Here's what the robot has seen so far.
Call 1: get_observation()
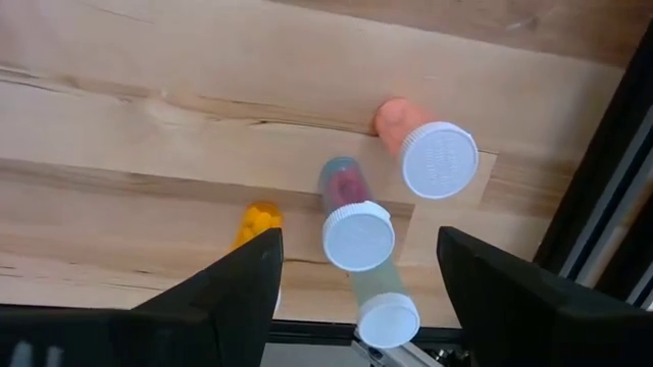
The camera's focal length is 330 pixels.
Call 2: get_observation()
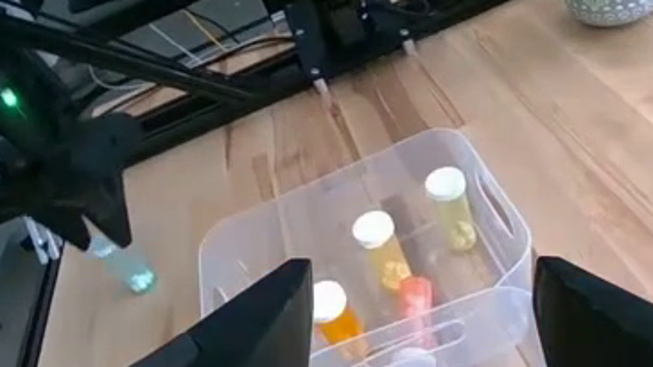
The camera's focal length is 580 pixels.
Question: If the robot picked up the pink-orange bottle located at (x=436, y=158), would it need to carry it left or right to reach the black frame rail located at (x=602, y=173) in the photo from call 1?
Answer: Right.

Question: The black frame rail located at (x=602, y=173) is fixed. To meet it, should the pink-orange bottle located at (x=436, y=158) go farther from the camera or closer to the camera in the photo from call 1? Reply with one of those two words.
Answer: Farther.

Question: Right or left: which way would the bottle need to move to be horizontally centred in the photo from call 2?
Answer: Left.

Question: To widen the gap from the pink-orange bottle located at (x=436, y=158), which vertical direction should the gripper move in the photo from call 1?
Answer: Down.

